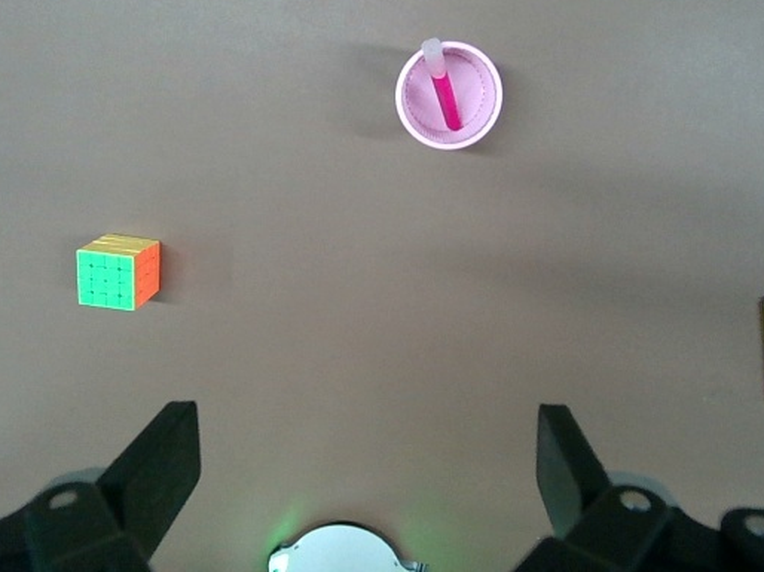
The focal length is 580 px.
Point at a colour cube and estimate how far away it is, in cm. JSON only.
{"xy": [118, 268], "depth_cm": 57.6}
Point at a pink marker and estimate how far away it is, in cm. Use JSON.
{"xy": [431, 48], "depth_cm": 46.3}
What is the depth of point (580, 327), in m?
0.632
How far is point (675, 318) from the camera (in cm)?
62.5
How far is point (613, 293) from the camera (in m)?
0.621
